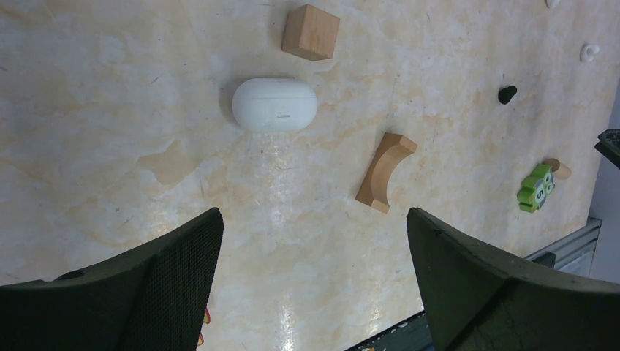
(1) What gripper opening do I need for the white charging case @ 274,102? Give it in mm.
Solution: 38 millimeters.
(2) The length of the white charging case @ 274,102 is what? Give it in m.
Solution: 0.06 meters.
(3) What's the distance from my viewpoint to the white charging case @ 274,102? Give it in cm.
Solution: 23 centimeters.
